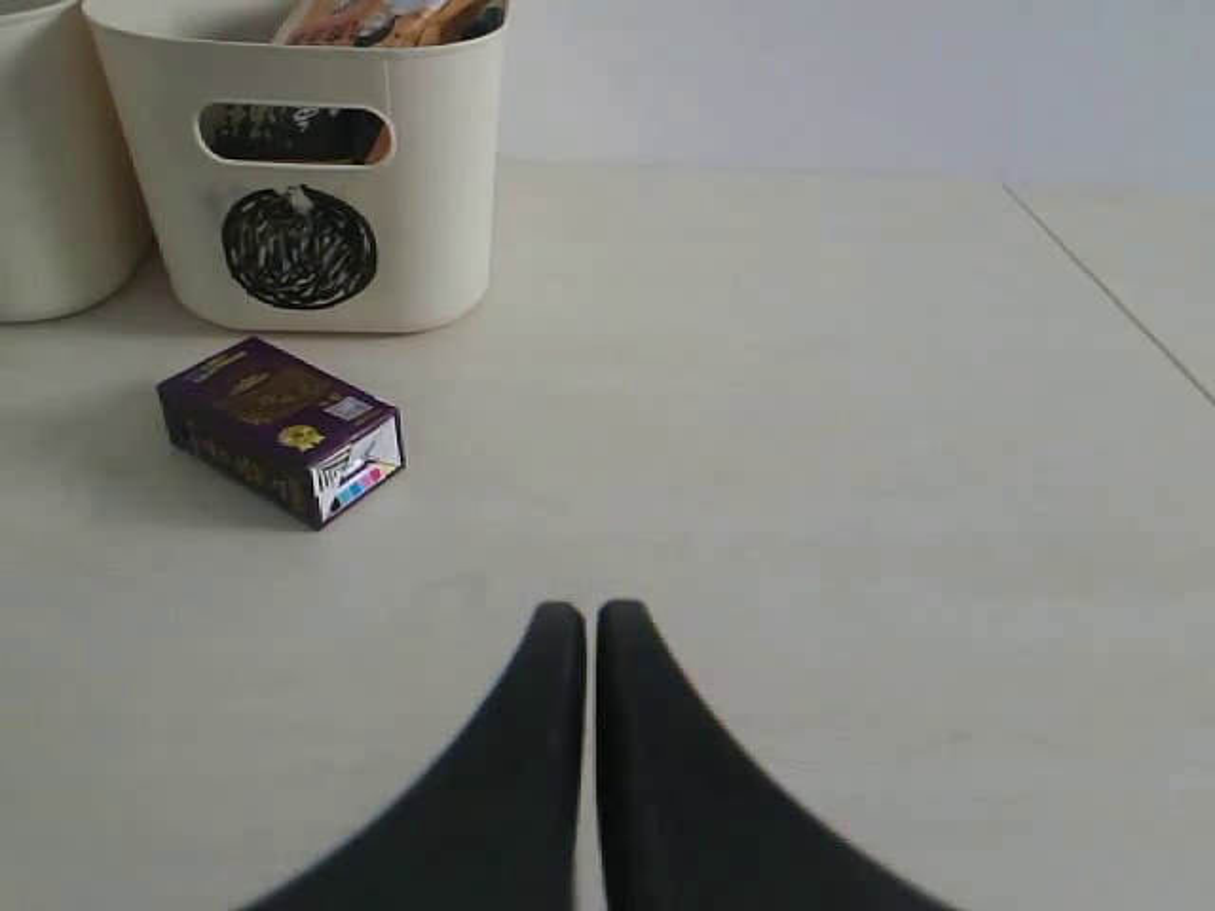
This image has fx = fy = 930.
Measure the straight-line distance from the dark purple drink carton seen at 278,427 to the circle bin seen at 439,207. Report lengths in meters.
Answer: 0.132
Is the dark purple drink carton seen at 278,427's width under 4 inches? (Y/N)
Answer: Y
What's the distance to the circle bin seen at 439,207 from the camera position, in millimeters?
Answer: 433
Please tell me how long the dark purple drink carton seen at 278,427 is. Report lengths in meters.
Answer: 0.094
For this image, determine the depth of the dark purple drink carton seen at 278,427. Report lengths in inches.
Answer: 14.3
